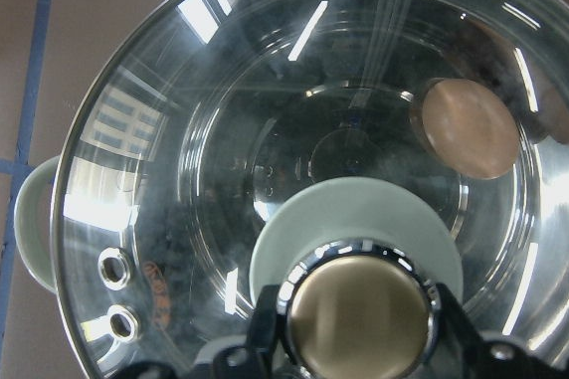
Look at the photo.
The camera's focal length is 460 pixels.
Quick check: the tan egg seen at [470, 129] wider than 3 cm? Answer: Yes
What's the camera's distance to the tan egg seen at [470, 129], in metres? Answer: 0.224
